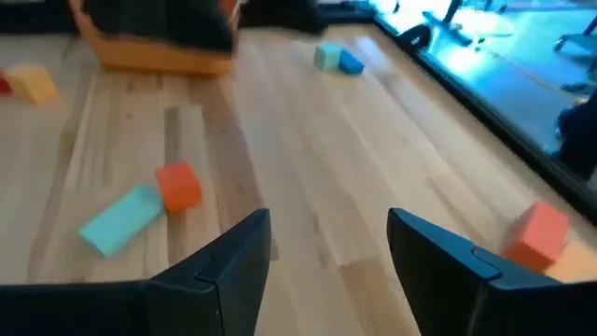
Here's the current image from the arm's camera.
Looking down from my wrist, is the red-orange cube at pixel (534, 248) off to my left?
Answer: No
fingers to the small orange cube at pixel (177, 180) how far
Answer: 19.5cm
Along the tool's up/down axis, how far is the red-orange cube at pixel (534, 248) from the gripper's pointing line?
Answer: Down: 9.5cm
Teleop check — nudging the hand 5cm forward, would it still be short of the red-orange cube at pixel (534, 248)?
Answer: Yes
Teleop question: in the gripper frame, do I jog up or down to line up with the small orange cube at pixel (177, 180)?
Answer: Down
